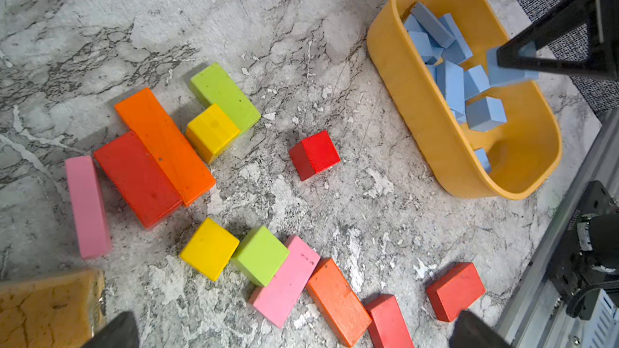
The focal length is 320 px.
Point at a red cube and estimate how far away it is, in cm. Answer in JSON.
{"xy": [313, 155], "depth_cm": 26.5}
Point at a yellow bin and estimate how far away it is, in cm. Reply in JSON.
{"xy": [521, 145], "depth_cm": 38.2}
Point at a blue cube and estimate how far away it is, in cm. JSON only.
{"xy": [486, 115], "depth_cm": 36.9}
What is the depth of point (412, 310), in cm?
29.2
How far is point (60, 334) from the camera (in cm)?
16.4
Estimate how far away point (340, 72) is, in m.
0.341
